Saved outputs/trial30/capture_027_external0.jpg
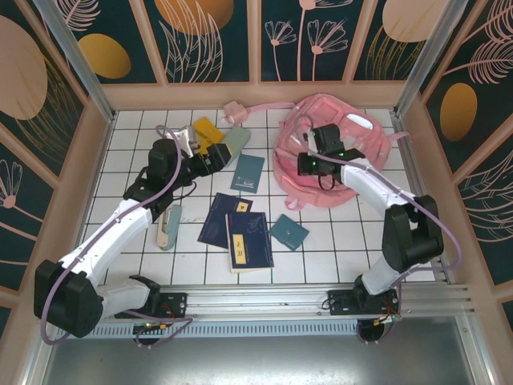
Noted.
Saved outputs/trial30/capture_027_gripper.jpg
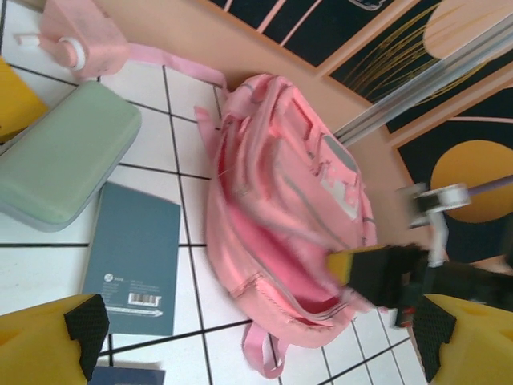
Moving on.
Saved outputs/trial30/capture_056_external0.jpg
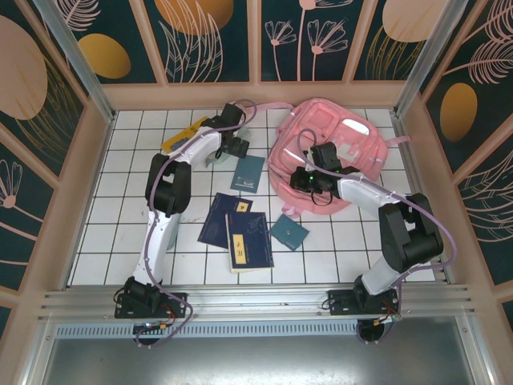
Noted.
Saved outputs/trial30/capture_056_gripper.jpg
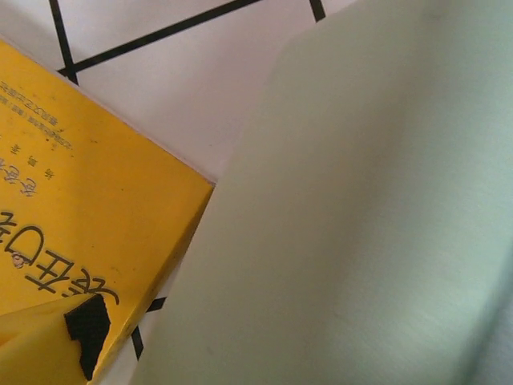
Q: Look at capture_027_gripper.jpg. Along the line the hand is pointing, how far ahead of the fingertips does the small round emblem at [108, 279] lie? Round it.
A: 6in.
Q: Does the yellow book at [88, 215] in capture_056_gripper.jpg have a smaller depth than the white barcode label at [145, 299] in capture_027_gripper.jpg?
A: Yes.
